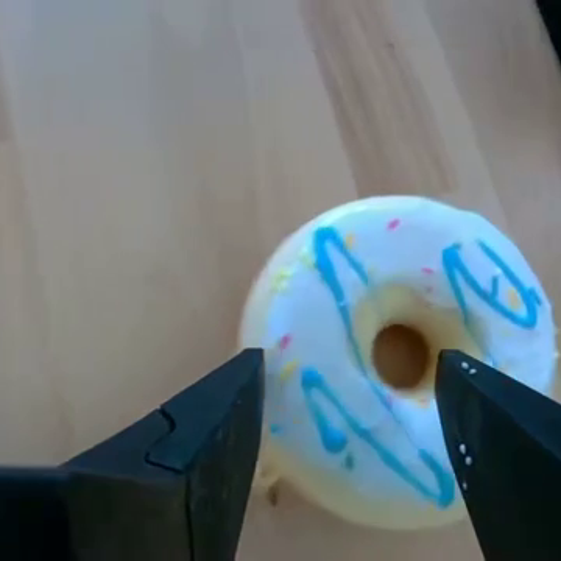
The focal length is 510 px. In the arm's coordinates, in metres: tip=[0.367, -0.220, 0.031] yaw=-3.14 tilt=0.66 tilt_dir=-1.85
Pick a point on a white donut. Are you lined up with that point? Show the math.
White donut: pixel (398, 262)
Spot straight below the gripper: (344, 373)
Offset right in the picture ≈ 0.012 m
Offset up in the picture ≈ 0.025 m
Picture right, in the arm's axes = (cos(yaw), sin(yaw)) = (cos(-3.14), sin(-3.14)) = (-1.000, -0.002)
Picture up, in the arm's axes = (-sin(yaw), cos(yaw)) = (0.002, -1.000)
Move = offset right × picture right + offset up × picture up = 0.012 × (-1.000, -0.002) + 0.025 × (0.002, -1.000) = (-0.012, -0.025) m
New position = tip + move = (0.367, -0.220) + (-0.012, -0.025) = (0.355, -0.245) m
Length of the move = √((-0.012)² + (-0.025)²) = 0.028 m
Lined up (within 0.02 m)? 0.028 ≥ 0.02, so no
